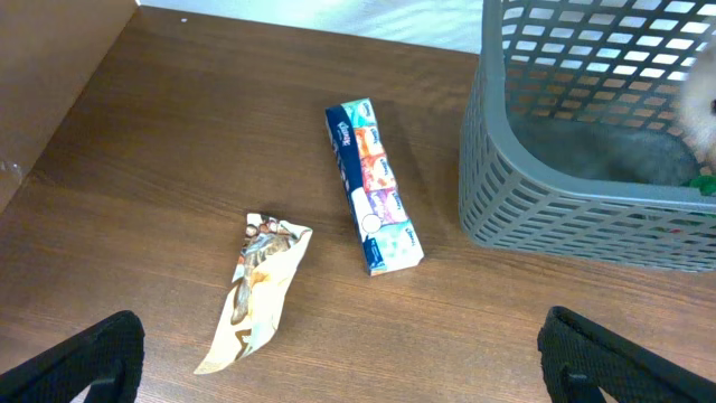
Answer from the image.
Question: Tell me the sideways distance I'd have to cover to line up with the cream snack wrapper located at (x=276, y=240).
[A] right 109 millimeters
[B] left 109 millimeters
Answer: B

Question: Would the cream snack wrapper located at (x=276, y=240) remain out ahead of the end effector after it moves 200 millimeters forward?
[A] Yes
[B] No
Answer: A

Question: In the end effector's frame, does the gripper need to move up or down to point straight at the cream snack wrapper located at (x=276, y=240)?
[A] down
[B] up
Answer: A

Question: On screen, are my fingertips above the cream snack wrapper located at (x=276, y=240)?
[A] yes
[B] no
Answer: B

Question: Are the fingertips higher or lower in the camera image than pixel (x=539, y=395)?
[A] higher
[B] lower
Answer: A

